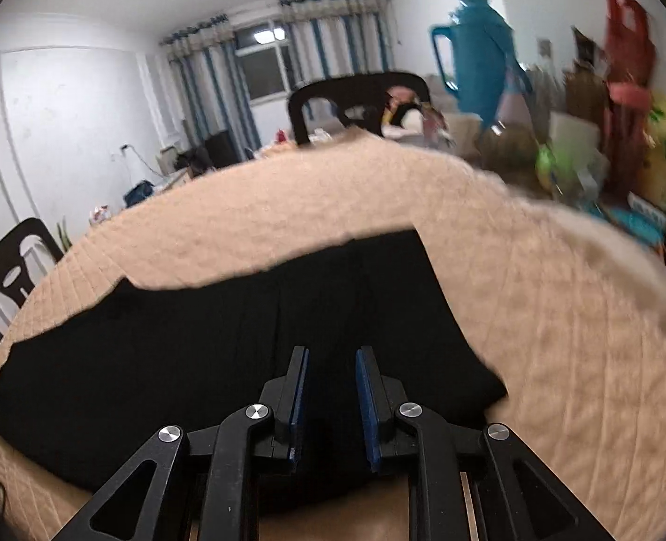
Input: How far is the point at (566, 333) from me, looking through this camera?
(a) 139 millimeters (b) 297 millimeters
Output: a
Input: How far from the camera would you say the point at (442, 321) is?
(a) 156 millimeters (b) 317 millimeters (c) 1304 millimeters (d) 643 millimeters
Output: a
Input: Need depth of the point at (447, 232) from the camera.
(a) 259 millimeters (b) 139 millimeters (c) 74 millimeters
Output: a
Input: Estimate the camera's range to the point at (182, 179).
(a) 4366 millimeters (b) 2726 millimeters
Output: b
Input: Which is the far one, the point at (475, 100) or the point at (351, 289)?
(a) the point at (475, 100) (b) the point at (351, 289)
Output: a
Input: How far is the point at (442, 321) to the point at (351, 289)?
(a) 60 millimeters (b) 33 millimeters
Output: a
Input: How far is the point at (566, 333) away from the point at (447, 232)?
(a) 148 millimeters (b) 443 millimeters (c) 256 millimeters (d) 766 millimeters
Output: a
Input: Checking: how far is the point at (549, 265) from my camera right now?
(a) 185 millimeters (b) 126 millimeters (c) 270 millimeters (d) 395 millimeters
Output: a
